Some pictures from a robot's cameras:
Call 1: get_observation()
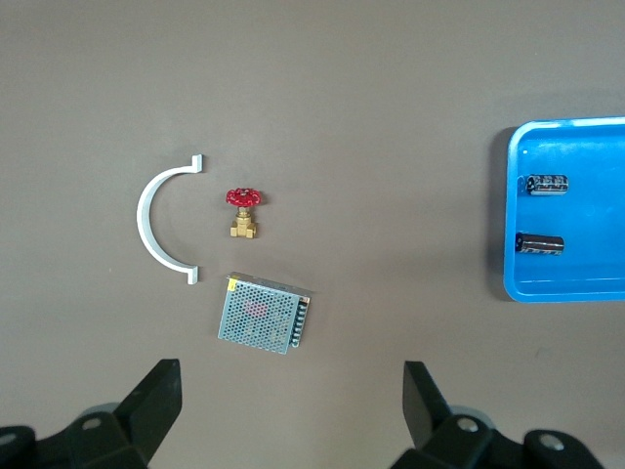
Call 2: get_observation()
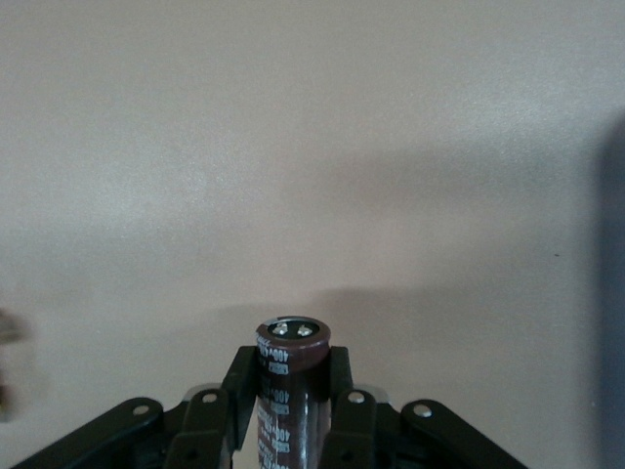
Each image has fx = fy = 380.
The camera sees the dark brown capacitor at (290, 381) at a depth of one hundred forty millimetres.
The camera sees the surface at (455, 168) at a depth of one hundred ninety-nine millimetres.
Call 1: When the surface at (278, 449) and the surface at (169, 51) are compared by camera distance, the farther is the surface at (278, 449).
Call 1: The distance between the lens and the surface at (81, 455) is ninety millimetres.
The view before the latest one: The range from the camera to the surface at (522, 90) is five hundred forty-five millimetres.
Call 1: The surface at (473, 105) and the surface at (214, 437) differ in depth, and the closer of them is the surface at (473, 105).
